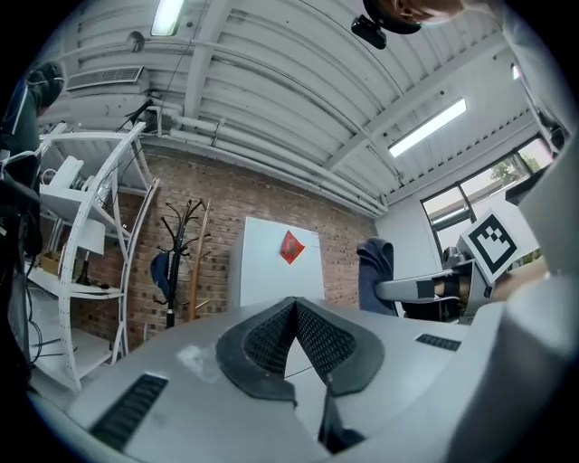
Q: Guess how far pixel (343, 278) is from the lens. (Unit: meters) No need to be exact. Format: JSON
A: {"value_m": 1.80}
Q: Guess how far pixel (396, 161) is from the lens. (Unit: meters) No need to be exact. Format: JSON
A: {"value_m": 1.84}
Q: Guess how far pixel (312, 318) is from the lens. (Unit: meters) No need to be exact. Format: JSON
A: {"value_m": 0.08}
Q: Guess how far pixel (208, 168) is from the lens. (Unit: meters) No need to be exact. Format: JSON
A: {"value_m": 1.29}
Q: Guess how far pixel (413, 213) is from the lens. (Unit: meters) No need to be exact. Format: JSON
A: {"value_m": 2.32}
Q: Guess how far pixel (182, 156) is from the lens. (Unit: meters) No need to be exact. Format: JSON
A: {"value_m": 1.16}
